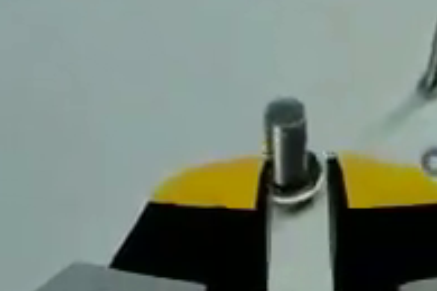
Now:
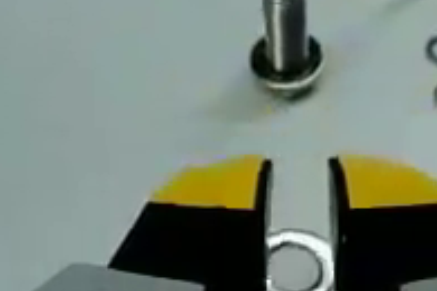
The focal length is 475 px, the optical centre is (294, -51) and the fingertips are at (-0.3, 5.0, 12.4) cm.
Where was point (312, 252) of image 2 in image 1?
out of view
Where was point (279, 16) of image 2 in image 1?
[280, 142]
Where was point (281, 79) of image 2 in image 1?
[282, 193]
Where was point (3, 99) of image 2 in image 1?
[14, 191]
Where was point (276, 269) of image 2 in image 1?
out of view
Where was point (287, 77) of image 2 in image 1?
[288, 190]
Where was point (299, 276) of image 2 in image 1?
out of view
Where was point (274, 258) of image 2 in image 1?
out of view
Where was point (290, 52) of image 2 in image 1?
[291, 169]
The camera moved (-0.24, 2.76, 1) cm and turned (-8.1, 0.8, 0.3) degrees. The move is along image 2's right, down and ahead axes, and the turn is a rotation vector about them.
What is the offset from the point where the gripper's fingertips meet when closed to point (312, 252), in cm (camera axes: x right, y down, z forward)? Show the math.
Match in image 1: out of view, so can't triangulate
Estimated depth: about 16.7 cm
Right of the camera: about 0.7 cm
Down from the camera: about 12.6 cm
From the fingertips = (right, down, depth) - fingertips = (0.7, 12.6, 16.7) - (-0.3, 5.0, 12.4) = (1.0, 7.6, 4.3) cm
Would the fingertips close on that exact spot? no
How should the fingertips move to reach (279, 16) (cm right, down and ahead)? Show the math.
Match in image 1: (280, 142)
Lens distortion: too large to triangulate
Estimated depth: about 19.7 cm
Right of the camera = (x - centre x) * depth / focal length = (279 - 294) * 19.7 / 475 = -0.6 cm
Down from the camera = (y - centre y) * depth / focal length = (16 - (-51)) * 19.7 / 475 = 2.8 cm
From the fingertips = (right, down, depth) - fingertips = (-0.6, 2.8, 19.7) - (-0.3, 5.0, 12.4) = (-0.3, -2.2, 7.3) cm
Would the fingertips close on that exact spot? no
